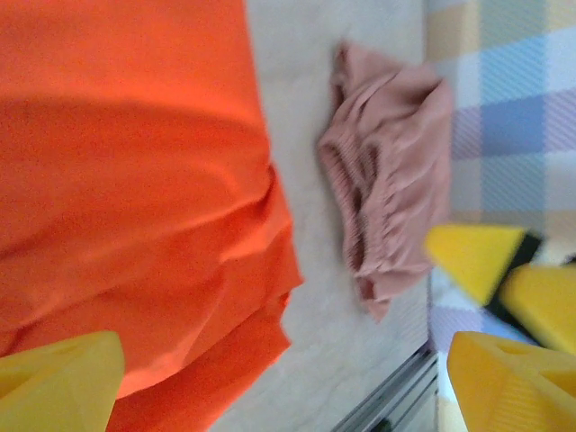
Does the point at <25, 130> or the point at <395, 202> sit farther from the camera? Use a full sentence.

As for the point at <25, 130> and the point at <395, 202>, the farther away is the point at <395, 202>.

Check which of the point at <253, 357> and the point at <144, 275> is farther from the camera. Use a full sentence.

Of the point at <253, 357> and the point at <144, 275>, the one farther from the camera is the point at <253, 357>.

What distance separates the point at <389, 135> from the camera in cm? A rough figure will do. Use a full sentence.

From where the picture was taken, the point at <389, 135> is about 36 cm away.

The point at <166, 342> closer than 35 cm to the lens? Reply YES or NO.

YES

